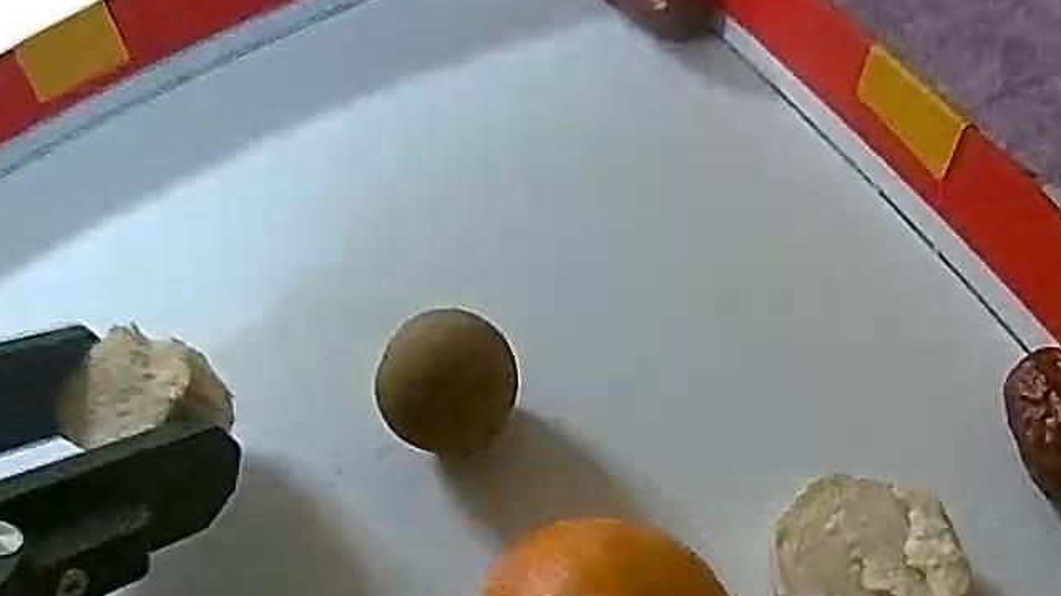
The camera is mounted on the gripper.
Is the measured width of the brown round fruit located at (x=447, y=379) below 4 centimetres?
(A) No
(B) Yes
(B) Yes
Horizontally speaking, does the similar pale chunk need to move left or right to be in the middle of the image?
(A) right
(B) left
(B) left
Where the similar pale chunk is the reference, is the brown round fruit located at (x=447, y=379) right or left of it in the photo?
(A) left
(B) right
(A) left
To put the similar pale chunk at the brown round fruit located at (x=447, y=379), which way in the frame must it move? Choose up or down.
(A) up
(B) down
(A) up
